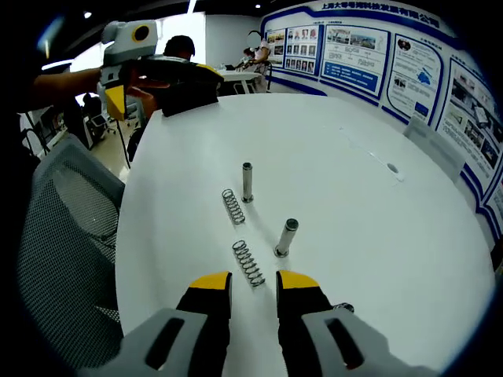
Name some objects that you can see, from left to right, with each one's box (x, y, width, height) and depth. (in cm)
metal spring: [222, 188, 23, 37]; 20.8 cm
metal spring: [232, 240, 33, 47]; 17.7 cm
metal pin: [242, 163, 11, 40]; 22.3 cm
metal pin: [274, 218, 25, 40]; 16.7 cm

